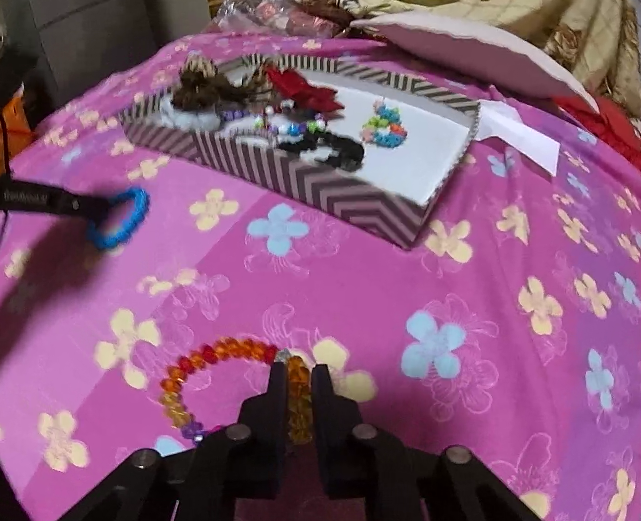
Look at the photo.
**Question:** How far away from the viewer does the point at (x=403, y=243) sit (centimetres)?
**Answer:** 17.7

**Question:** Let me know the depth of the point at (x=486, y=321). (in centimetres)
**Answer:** 14.9

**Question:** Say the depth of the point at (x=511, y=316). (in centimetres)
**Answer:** 14.9

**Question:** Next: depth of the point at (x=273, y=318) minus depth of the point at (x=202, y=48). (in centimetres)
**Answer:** -43.9

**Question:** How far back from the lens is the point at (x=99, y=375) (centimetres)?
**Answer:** 12.6

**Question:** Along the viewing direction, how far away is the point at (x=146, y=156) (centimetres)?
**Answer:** 26.3

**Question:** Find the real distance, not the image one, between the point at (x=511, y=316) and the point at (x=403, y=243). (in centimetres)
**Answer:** 7.9

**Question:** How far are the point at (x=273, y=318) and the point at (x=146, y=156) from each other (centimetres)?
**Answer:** 23.4

